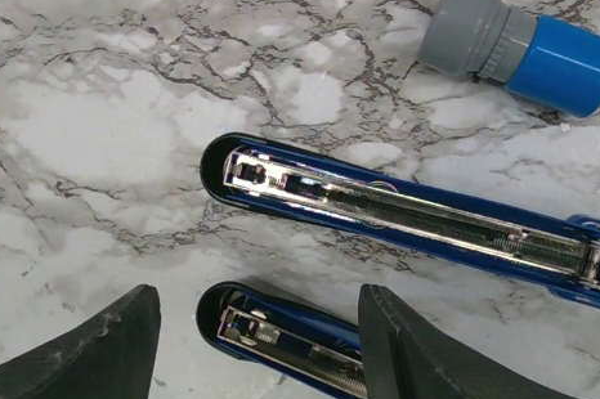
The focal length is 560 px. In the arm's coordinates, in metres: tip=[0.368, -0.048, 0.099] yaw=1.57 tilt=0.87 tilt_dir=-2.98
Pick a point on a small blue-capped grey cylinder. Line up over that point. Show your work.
Small blue-capped grey cylinder: pixel (554, 62)
Where the gripper would land: (305, 268)
Offset right in the image ≈ 0.089 m
Offset up in the image ≈ 0.073 m
Image right, in the arm's axes = (cos(yaw), sin(yaw)) = (cos(1.57), sin(1.57)) = (0.001, 1.000)
Image up, in the arm's axes = (-sin(yaw), cos(yaw)) = (-1.000, 0.001)
Move = offset right · image right + offset up · image up = 0.089 · (0.001, 1.000) + 0.073 · (-1.000, 0.001) = (-0.073, 0.089) m
New position = tip + move = (0.368, -0.048) + (-0.073, 0.089) = (0.295, 0.041) m
Distance to move = √((-0.073)² + 0.089²) = 0.115 m
Lined up before moving (within 0.02 m)? 0.115 ≥ 0.02, so no
